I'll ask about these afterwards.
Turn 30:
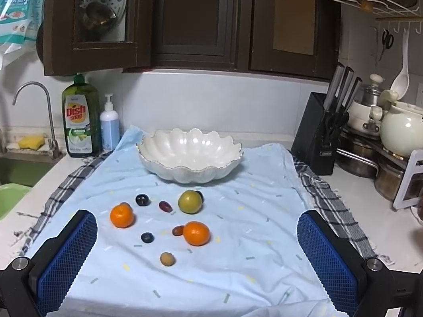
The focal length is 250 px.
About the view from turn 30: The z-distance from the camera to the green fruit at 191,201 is 471mm.
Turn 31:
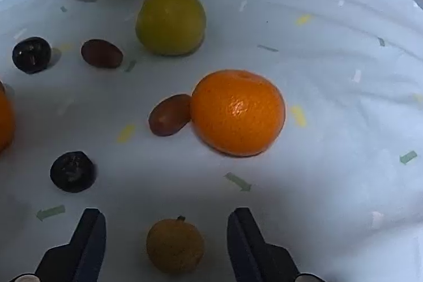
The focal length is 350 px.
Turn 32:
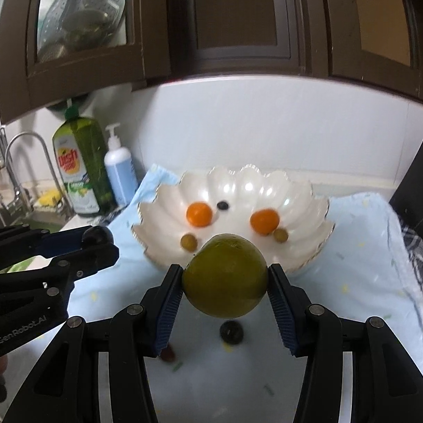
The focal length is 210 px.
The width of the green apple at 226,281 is 41mm.
